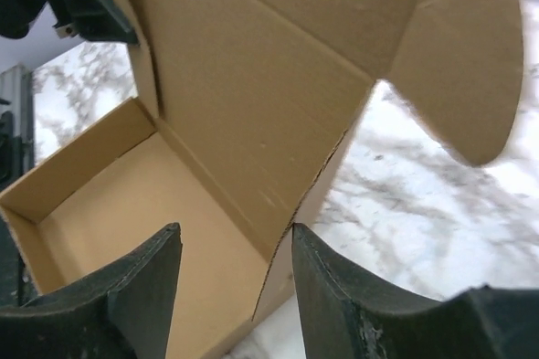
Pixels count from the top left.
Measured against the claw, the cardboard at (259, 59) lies right.
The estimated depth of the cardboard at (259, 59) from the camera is 8.0 inches.
